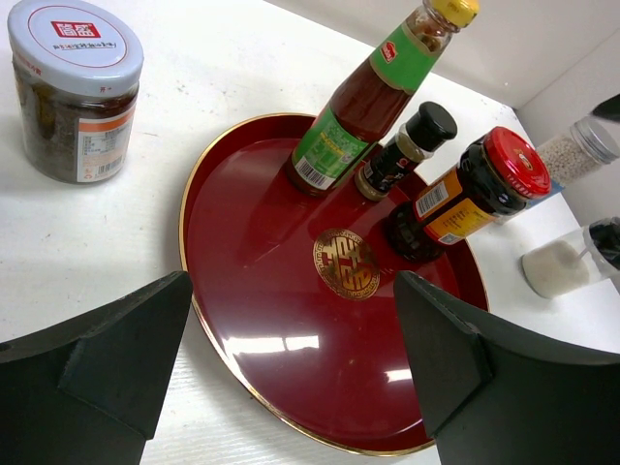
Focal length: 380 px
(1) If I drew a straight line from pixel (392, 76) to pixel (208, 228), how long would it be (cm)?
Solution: 16.9
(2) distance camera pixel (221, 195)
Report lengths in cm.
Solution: 30.5
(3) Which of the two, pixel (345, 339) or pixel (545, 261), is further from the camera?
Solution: pixel (545, 261)
